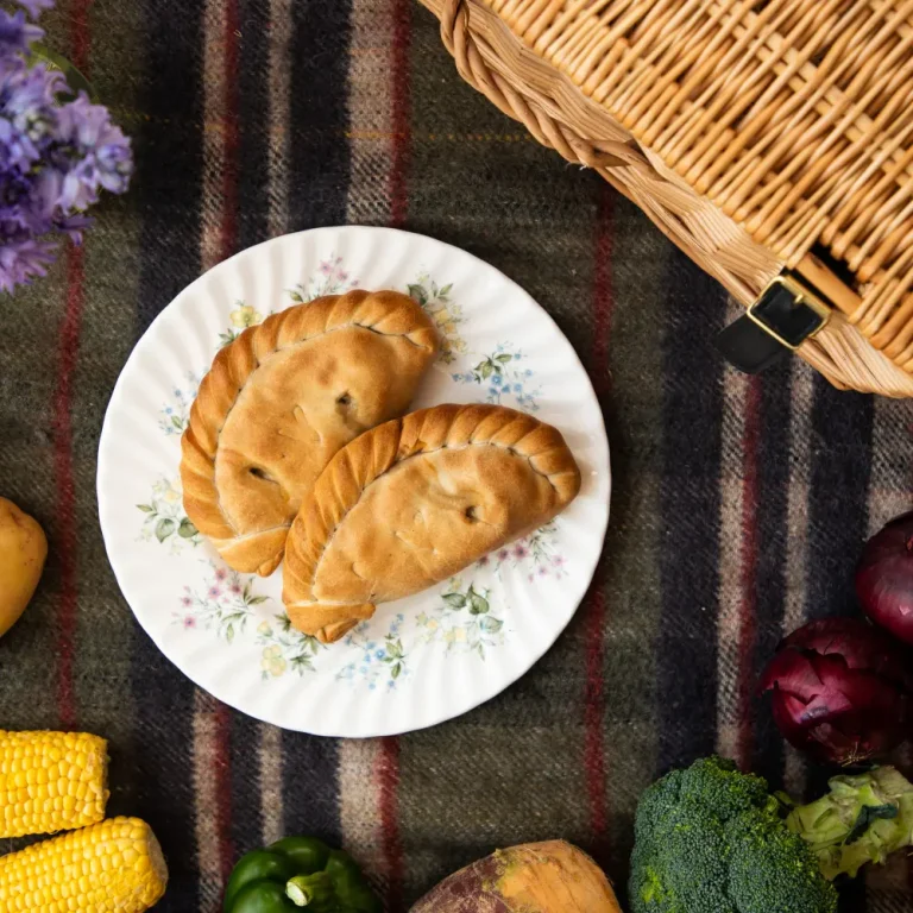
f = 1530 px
> how wide would u say the white ceramic plate is
(in cm)
27.1 cm
> Quick question, how long is the golden baked pasty at [419, 508], in cm?
16.3 cm
> What's the z-distance of the green bell pepper from the camera, in cm?
80.1 cm
> Not the length, the width: how wide is the brass buckle, in cm?
2.9 cm
> What is the distance between the brass buckle at [798, 300] and the white ceramic plate at [404, 634], measured point to point, in cm?
31.0 cm
> nearer the camera? the golden baked pasty at [419, 508] or the brass buckle
the brass buckle
